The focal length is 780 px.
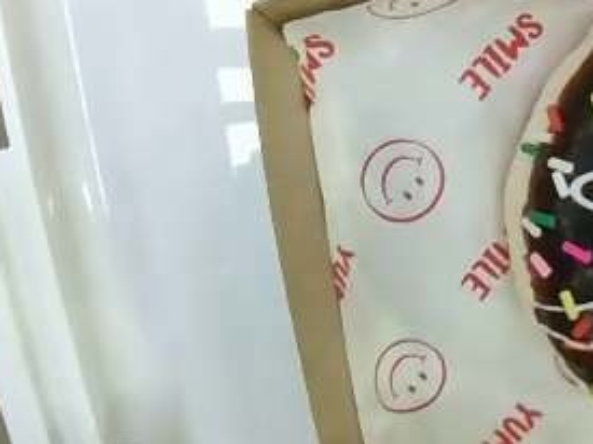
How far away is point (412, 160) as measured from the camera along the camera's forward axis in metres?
0.162

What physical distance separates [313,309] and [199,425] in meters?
0.043

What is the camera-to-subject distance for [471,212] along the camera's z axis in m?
0.165

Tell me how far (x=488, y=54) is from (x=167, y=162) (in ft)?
0.231

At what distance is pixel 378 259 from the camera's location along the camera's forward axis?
0.166m

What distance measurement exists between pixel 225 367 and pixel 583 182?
3.43 inches

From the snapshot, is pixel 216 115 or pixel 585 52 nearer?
pixel 585 52

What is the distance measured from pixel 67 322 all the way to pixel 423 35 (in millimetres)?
93

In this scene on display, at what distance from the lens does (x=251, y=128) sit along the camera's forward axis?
16.1 cm

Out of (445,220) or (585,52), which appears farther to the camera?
(445,220)

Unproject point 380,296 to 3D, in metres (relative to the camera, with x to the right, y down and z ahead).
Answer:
(0.018, 0.016, 0.168)

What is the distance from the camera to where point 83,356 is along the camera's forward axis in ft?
0.520

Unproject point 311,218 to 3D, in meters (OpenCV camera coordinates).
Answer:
(0.003, -0.001, 0.157)

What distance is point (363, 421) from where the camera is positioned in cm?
17.3

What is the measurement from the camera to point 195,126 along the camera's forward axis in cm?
16.1

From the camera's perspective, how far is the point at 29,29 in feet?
0.491

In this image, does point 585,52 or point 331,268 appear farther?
point 331,268

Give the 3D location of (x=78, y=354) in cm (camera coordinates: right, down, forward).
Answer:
(-4.5, 2.7, 15.7)

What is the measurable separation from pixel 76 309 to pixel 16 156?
3.4 cm

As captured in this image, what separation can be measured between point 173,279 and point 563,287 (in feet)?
0.267

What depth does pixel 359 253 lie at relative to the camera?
0.166 meters
